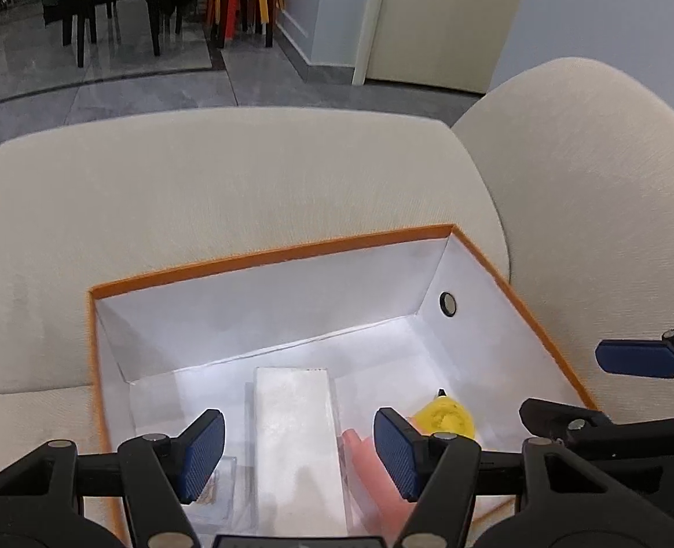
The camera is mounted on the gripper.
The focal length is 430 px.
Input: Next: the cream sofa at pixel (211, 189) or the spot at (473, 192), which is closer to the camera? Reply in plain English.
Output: Going with the cream sofa at pixel (211, 189).
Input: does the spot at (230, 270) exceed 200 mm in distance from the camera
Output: Yes
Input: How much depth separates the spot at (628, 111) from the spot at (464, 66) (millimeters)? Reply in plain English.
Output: Looks like 1446 mm.
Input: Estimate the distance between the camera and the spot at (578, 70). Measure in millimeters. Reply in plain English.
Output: 419 mm from the camera.
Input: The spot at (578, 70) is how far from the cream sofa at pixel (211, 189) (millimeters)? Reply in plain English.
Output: I get 439 mm.
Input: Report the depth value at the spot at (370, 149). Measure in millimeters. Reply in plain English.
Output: About 462 mm from the camera.
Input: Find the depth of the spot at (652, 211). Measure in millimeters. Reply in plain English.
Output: The depth is 324 mm.
